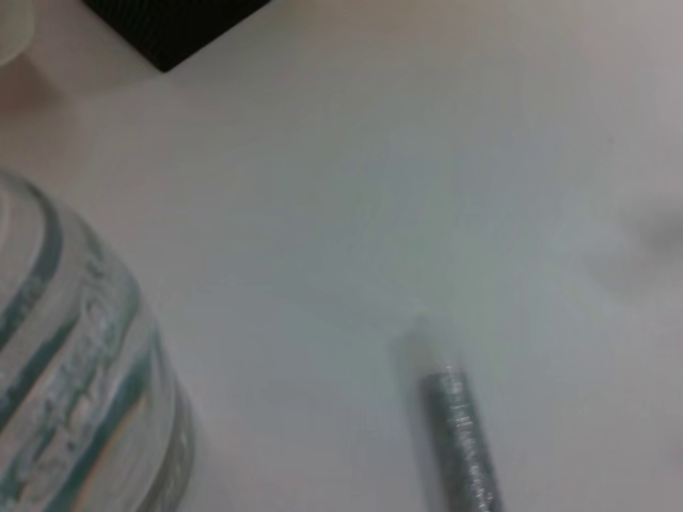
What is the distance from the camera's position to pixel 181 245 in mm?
221

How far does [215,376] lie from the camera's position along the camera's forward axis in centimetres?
20.5

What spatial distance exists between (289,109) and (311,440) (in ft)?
0.40

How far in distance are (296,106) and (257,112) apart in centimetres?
1.5

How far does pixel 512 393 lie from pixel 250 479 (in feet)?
0.29

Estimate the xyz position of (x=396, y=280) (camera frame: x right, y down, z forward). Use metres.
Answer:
(0.022, 0.007, 0.226)

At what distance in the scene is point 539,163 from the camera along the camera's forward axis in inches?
9.95

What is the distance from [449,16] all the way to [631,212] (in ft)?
0.36

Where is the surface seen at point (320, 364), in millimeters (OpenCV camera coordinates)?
(-4, 34, 211)

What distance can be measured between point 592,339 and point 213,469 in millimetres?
133

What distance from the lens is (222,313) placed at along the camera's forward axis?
21.4cm

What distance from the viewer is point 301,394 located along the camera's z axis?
20.7 cm

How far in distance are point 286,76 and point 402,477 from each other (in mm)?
154

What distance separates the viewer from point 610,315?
0.23 metres

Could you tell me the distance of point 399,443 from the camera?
8.04 inches

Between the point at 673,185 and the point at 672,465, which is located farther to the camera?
the point at 673,185

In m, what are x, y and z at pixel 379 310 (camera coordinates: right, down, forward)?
(0.015, 0.018, 0.221)

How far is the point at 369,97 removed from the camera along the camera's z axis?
10.06 inches

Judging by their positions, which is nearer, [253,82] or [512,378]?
[512,378]

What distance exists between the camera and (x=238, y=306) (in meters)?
0.21
